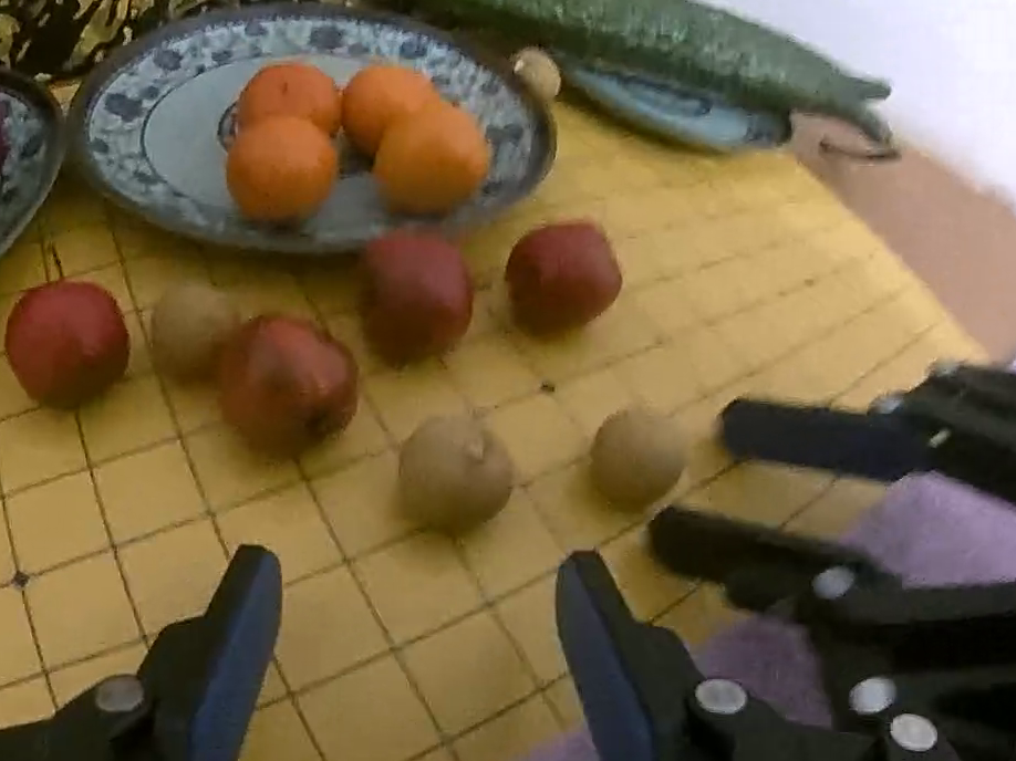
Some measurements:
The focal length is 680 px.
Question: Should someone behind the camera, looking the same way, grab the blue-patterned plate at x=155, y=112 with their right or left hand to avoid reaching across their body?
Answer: Left

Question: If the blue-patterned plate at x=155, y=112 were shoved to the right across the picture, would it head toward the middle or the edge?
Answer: The middle

